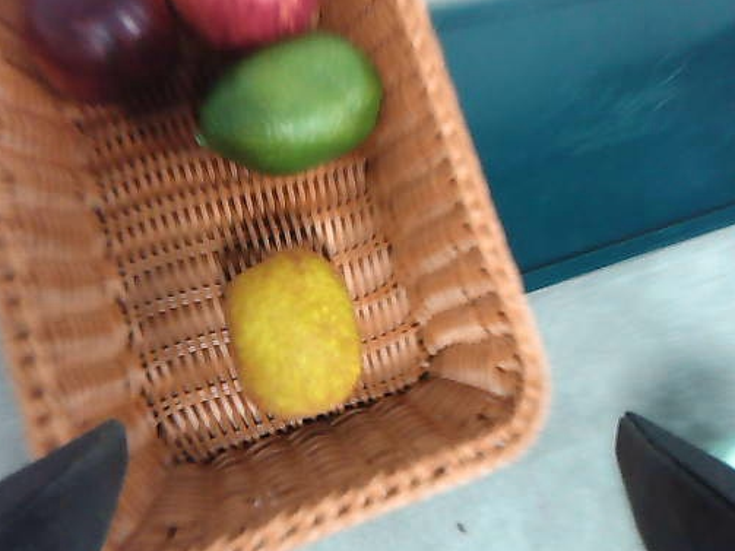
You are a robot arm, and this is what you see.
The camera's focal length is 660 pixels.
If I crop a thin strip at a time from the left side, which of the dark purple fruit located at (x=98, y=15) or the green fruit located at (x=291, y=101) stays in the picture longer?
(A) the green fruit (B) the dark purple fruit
(A) the green fruit

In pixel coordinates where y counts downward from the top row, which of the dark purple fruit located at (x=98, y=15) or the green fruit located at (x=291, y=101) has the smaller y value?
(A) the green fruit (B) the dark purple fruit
(B) the dark purple fruit

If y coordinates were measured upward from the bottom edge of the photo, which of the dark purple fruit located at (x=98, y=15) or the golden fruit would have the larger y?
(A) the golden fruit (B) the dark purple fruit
(B) the dark purple fruit

